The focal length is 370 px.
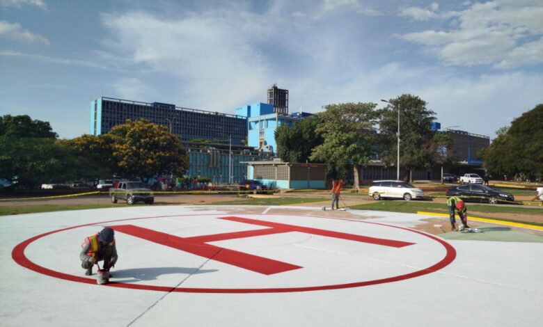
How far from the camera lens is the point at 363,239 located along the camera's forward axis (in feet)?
43.6

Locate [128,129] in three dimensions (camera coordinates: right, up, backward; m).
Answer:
(-17.63, 4.16, -46.00)

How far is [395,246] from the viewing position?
39.5ft

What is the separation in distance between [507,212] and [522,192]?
88.8 ft

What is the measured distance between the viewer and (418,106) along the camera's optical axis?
51.0m

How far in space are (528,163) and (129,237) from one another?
42.9 m

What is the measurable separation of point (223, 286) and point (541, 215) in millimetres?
20885

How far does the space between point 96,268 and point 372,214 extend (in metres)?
15.9

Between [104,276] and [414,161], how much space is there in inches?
1894

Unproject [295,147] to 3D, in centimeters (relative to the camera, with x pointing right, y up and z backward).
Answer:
(356, 232, -5528)

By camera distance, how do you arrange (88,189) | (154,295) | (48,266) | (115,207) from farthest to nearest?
(88,189) → (115,207) → (48,266) → (154,295)

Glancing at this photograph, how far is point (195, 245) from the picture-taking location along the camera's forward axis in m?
12.0

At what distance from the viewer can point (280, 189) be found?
4594cm

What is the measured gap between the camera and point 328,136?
45.8 meters

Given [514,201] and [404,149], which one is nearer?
[514,201]

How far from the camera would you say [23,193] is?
4053cm

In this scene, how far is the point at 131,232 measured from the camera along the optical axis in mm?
14492

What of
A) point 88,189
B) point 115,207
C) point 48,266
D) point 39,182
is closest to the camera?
point 48,266

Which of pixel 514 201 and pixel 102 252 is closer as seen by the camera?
pixel 102 252

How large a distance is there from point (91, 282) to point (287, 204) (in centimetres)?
2055

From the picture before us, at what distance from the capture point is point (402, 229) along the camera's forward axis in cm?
1579

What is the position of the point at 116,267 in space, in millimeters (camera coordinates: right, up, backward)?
(-3745, -2516, -9023)

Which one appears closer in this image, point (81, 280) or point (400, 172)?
point (81, 280)
